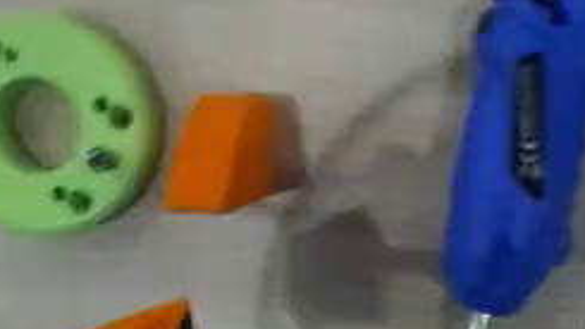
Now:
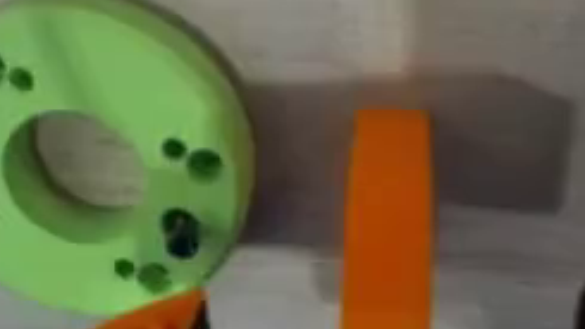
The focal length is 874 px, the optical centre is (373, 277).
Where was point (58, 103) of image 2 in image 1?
[30, 70]
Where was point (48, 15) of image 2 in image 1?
[34, 14]
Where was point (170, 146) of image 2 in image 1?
[99, 103]
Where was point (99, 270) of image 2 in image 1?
[40, 194]
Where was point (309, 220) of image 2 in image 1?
hidden
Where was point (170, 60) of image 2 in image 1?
[104, 44]
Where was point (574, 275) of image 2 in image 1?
[380, 229]
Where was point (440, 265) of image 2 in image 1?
[285, 219]
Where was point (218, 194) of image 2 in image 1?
[126, 136]
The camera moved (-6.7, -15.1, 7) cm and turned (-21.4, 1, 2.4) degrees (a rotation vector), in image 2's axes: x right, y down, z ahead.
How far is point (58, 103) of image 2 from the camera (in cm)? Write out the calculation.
Same point in image 1: (30, 70)
Lens distortion: small
Corrected for the turn = (30, 70) rotated by (21.4, -1, -2.4) degrees = (-70, -313)
Disparity in y = -313 - 103 = -416 px
Pixels from centre = -313 - 277 = -590 px
Depth = (focal length * move down - pixels from centre * move ahead) / disparity = (874 * (-15.1) - (-590) * 7) / (-416) = (-13197.4 - (-4130)) / (-416) = -9067.4 / (-416) = 21.8 cm
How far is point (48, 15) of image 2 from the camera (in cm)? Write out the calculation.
Same point in image 1: (34, 14)
Lens distortion: small
Corrected for the turn = (34, 14) rotated by (21.4, -1, -2.4) degrees = (-80, -394)
Disparity in y = -394 - 15 = -409 px
Pixels from centre = -394 - 277 = -671 px
Depth = (focal length * move down - pixels from centre * move ahead) / disparity = (874 * (-15.1) - (-671) * 7) / (-409) = (-13197.4 - (-4697)) / (-409) = -8500.4 / (-409) = 20.8 cm
